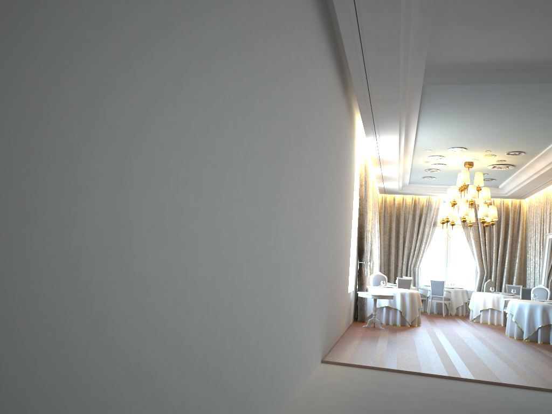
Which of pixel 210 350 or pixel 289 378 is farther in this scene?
pixel 289 378

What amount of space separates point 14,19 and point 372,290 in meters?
11.3

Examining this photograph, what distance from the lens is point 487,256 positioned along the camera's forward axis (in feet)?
54.7

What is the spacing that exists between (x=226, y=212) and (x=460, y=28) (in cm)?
503

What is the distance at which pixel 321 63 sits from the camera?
5.68 meters

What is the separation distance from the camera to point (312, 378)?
19.2 ft

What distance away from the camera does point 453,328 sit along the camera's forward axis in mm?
11833

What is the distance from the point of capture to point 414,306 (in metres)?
11.6

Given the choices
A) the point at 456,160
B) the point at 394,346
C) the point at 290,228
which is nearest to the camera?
the point at 290,228

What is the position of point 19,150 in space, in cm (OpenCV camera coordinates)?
(-68, -15, 126)

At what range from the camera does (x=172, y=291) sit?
7.08ft

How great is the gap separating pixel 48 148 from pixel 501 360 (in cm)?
824

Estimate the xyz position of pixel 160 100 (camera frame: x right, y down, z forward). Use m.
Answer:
(-0.48, -0.44, 1.97)

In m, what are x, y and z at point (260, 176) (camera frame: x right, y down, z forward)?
(-0.11, -0.22, 3.43)

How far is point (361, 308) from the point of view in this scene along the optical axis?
38.2ft

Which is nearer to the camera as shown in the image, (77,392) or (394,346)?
(77,392)

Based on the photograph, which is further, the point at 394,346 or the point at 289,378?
the point at 394,346

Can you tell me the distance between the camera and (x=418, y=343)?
893 cm

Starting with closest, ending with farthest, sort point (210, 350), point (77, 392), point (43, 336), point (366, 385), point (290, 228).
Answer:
point (43, 336) → point (77, 392) → point (210, 350) → point (290, 228) → point (366, 385)

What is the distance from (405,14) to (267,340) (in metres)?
3.75

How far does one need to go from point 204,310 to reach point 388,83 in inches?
216

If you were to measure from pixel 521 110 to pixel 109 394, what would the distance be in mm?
8774

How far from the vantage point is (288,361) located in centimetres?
462
